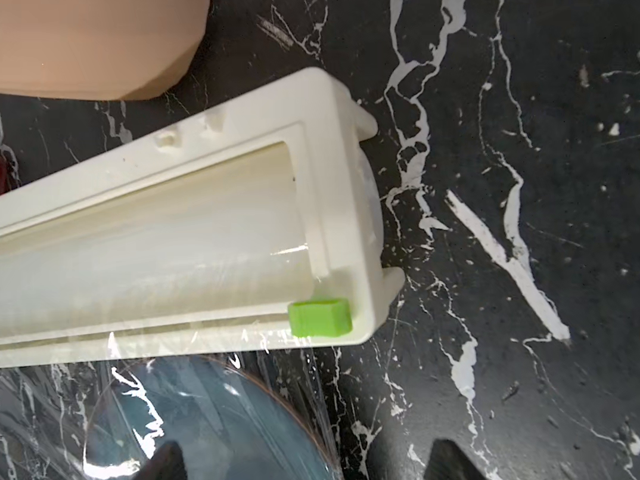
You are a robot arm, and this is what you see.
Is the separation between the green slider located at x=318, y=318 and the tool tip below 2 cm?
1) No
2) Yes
1) No

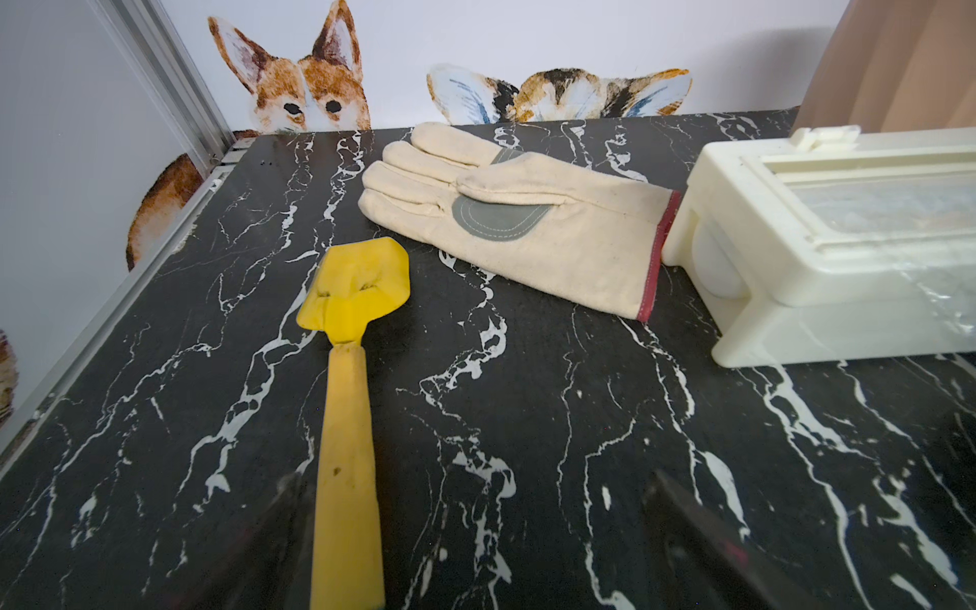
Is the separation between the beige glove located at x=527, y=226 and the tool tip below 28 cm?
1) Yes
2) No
1) Yes

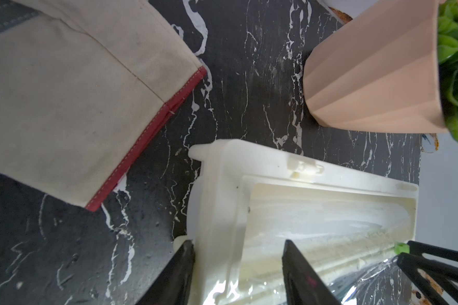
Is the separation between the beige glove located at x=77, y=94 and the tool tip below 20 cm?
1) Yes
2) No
1) Yes

